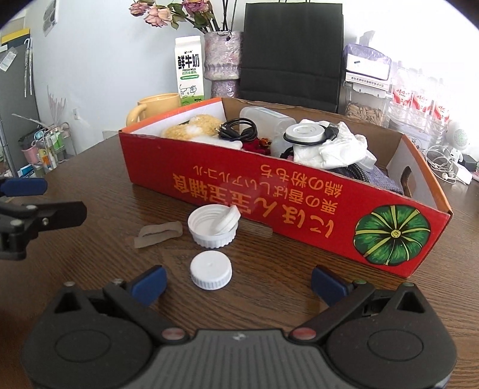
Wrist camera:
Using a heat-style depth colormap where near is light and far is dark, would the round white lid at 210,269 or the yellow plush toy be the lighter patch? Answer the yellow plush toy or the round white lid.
The round white lid.
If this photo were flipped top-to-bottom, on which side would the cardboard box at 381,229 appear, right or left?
Right.
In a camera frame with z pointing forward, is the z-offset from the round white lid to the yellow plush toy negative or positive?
Positive.
